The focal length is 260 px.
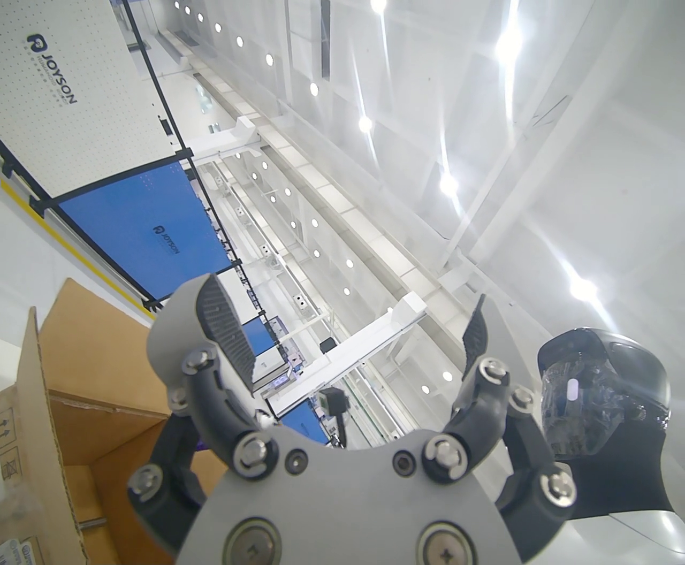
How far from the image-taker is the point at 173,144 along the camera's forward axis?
1.87 meters

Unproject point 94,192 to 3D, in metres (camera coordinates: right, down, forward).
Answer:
(-1.876, -0.663, 1.766)

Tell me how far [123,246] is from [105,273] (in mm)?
304

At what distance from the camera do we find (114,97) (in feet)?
4.85

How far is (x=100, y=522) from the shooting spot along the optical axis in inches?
14.18

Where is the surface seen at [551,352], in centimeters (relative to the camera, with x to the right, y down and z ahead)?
(37.5, 13.2, 46.1)

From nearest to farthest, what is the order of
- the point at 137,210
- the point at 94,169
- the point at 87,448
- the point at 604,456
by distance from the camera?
the point at 604,456 < the point at 87,448 < the point at 94,169 < the point at 137,210

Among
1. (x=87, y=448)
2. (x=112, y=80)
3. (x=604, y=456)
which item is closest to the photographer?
(x=604, y=456)

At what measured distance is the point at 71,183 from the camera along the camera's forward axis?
64.80 inches

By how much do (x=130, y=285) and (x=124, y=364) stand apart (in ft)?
9.29

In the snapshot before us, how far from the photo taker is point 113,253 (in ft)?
7.07

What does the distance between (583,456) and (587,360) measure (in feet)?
0.46

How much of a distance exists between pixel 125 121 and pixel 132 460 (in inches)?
83.95

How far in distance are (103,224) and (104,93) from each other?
990mm

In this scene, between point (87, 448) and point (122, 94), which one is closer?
point (87, 448)

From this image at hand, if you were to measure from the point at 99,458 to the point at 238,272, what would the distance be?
2972 millimetres

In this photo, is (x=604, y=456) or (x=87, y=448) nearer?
(x=604, y=456)

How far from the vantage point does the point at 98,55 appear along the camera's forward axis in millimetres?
1297

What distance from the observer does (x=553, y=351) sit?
457 millimetres

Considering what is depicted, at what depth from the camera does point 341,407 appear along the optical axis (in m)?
0.39

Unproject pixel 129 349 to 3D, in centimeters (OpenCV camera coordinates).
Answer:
(-33.0, 10.0, 36.8)

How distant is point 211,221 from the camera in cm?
250.2
